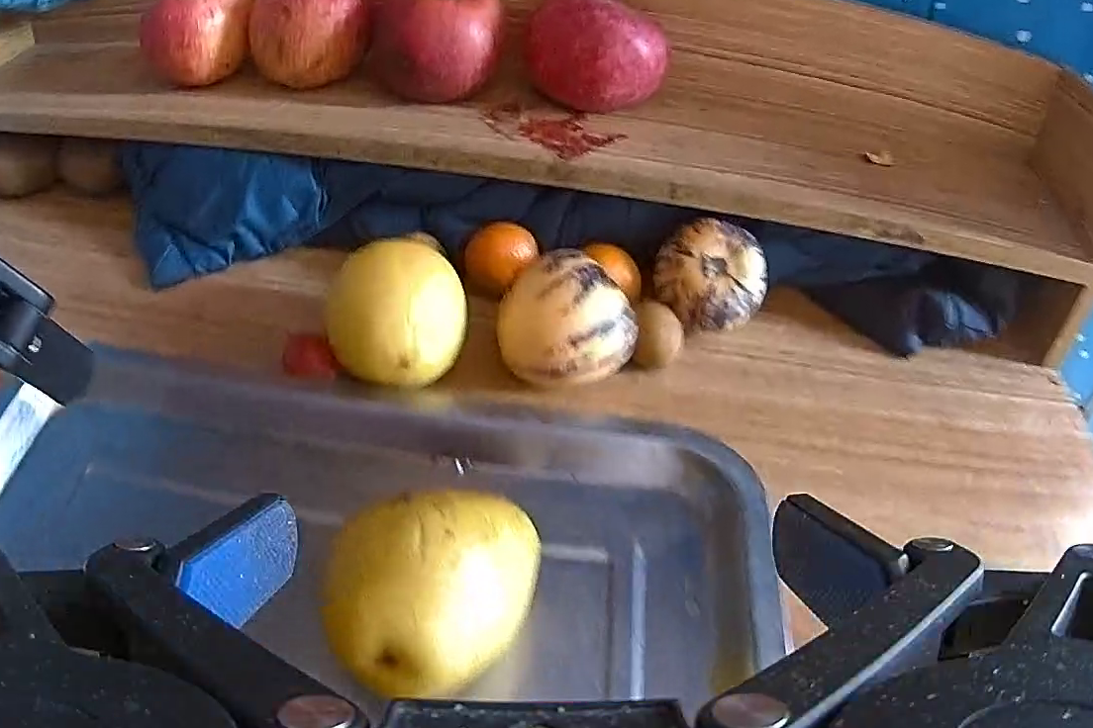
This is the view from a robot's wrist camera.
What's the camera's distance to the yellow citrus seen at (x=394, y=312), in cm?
27.1cm

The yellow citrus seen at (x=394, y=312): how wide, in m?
0.057m

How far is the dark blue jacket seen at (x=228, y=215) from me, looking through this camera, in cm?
33.4cm

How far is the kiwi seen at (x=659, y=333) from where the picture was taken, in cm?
30.4cm

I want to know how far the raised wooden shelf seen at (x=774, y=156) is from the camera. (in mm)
332mm

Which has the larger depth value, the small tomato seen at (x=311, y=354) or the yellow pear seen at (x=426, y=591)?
the small tomato

